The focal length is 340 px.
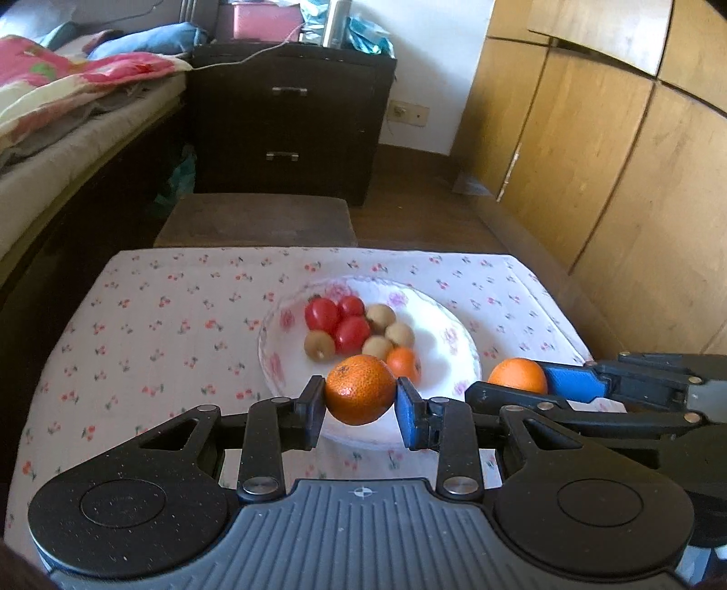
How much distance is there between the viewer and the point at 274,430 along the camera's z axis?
0.084 metres

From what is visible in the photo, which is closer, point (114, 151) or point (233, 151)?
point (114, 151)

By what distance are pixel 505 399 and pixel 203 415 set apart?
12.3 cm

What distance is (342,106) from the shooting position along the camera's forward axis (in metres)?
0.814

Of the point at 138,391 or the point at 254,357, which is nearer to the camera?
the point at 138,391

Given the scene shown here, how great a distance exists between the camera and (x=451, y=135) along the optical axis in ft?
4.279

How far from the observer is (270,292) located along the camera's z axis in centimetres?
34.6

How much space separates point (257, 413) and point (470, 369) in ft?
0.711

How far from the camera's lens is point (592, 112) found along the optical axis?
2.039 feet

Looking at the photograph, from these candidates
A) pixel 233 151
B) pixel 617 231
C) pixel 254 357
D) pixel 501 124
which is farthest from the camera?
pixel 501 124

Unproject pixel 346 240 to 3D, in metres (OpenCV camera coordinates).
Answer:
(-0.021, -0.089, 0.445)

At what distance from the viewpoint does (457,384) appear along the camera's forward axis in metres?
0.269

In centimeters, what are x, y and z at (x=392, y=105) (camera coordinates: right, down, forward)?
(11.9, -80.3, 118.4)

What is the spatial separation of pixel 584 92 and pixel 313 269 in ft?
2.879

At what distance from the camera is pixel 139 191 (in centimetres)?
50.3

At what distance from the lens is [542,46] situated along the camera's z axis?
71.6 cm

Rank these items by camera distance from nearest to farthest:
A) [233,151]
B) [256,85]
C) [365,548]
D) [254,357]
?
[365,548] < [254,357] < [256,85] < [233,151]

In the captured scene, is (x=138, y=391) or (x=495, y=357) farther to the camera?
(x=495, y=357)

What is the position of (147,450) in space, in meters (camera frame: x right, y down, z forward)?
(-0.051, 0.034, 0.064)

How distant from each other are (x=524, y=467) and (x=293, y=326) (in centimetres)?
24.8

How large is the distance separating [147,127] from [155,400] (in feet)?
1.901

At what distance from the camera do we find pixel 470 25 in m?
0.941

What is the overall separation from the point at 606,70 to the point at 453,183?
2.818 ft
